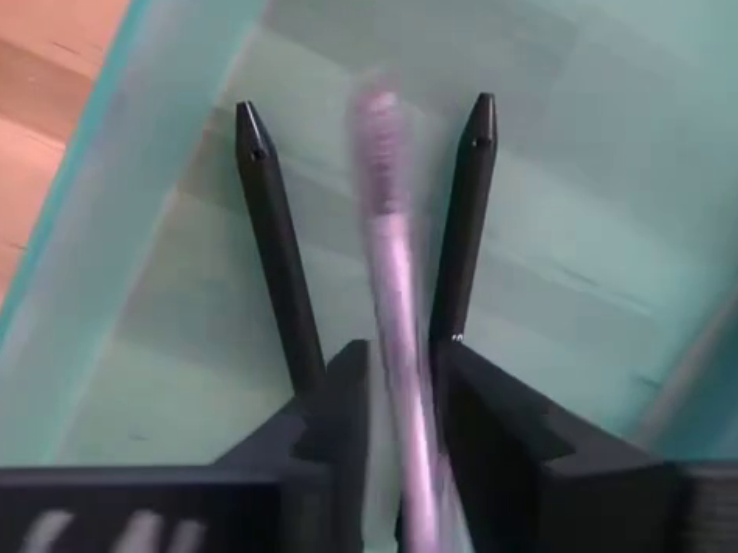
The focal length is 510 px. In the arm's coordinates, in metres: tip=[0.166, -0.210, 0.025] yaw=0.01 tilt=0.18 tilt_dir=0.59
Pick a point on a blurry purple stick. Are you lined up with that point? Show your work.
Blurry purple stick: pixel (390, 257)
Spot straight below the gripper: (381, 309)
Gap right in the picture ≈ 0.003 m
Gap up in the picture ≈ 0.015 m
Picture right, in the arm's axes = (cos(yaw), sin(yaw)) = (cos(0.01), sin(0.01)) = (1.000, 0.010)
Picture up, in the arm's axes = (-sin(yaw), cos(yaw)) = (-0.010, 1.000)
Move = gap right * picture right + gap up * picture up = 0.003 * (1.000, 0.010) + 0.015 * (-0.010, 1.000) = (0.003, 0.015) m
New position = tip + move = (0.166, -0.210) + (0.003, 0.015) = (0.169, -0.195) m
Length of the move = sqrt(0.003^2 + 0.015^2) = 0.015 m
Lined up (within 0.02 m)? 0.015 < 0.02, so yes
